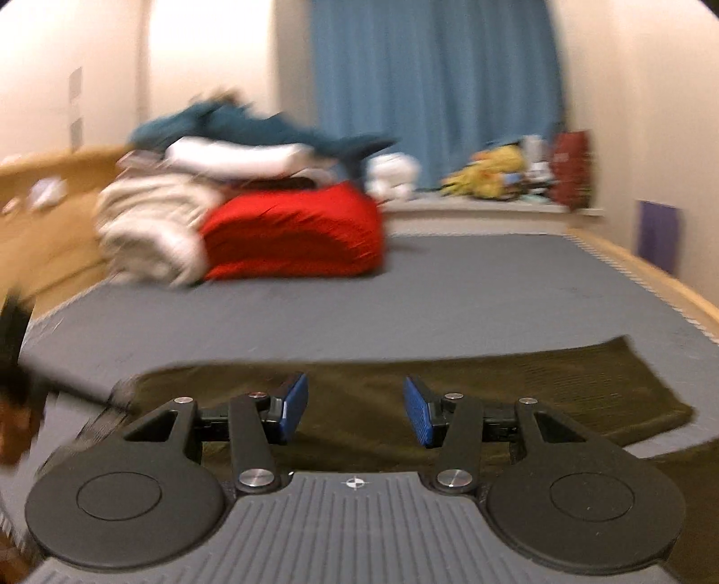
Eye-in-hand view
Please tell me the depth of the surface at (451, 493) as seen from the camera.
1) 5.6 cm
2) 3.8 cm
1) 5.6 cm
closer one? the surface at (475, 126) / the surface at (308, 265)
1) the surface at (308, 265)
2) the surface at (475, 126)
1) the surface at (308, 265)
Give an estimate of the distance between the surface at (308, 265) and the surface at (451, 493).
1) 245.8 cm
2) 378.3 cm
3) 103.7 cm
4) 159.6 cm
3) 103.7 cm
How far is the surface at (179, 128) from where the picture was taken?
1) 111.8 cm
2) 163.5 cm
1) 111.8 cm
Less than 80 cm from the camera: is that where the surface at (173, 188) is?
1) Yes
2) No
2) No
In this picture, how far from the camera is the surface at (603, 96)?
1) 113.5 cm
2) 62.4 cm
1) 113.5 cm
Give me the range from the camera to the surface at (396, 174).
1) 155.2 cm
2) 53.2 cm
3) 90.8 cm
1) 155.2 cm
